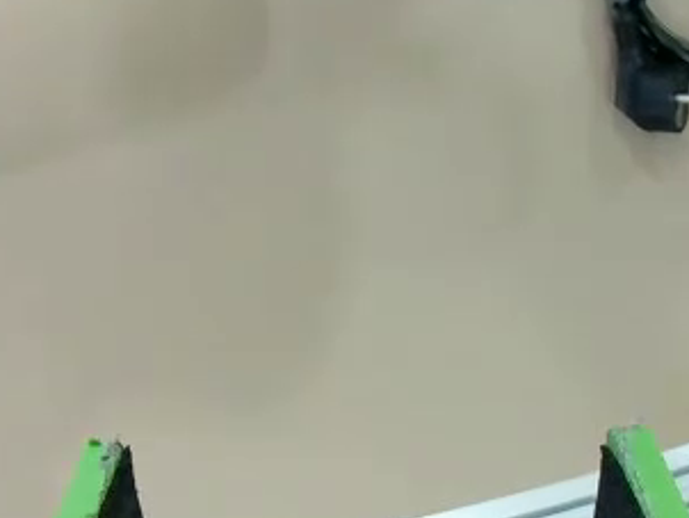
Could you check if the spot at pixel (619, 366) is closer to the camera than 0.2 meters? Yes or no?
no
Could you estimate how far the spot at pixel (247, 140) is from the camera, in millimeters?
It's 421 millimeters away.
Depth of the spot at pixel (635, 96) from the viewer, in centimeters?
About 41.3 centimeters.
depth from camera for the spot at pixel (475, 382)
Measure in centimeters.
I'd say 43.6 centimeters.
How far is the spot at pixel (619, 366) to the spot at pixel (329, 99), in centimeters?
Roughly 21.6 centimeters in a straight line.
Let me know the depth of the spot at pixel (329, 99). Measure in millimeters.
Somewhere near 424 millimeters.
